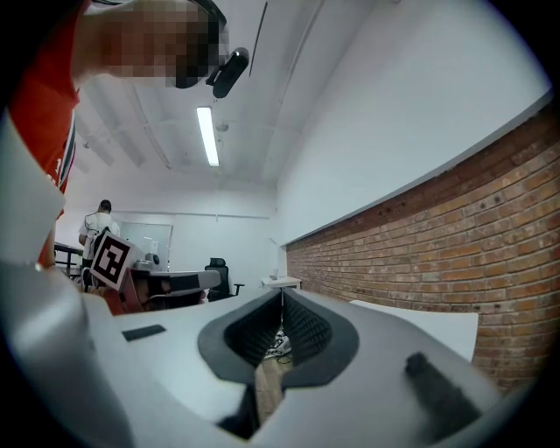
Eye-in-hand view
depth of point 302,262
Use centimeters. Answer in JSON.
Answer:
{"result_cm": 216}
Now determine: point 213,255 or point 396,143, which is farther from the camera? Answer in JSON.
Answer:
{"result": "point 213,255"}
What's the camera depth reading for point 213,220 in centimeters? Answer in JSON.
Answer:
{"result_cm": 285}
Please determine how far apart point 270,295 and point 302,262 are. Use centimeters. Answer in JSON.
Answer:
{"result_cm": 217}
